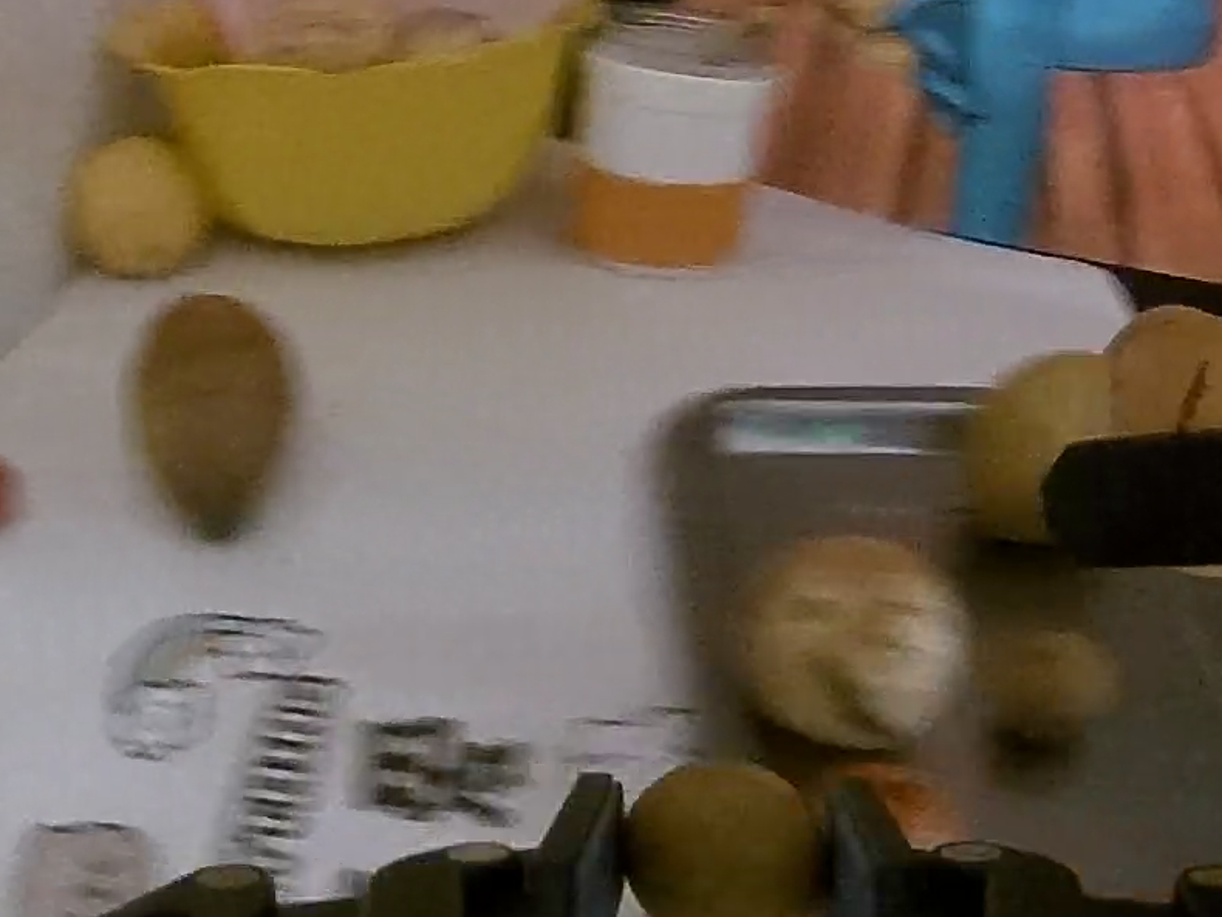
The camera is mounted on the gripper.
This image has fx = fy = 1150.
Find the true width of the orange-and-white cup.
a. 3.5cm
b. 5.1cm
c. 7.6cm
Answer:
c.
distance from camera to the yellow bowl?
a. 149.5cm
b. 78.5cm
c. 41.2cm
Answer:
c.
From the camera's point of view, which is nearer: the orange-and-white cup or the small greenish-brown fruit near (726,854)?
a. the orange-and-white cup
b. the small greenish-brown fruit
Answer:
b.
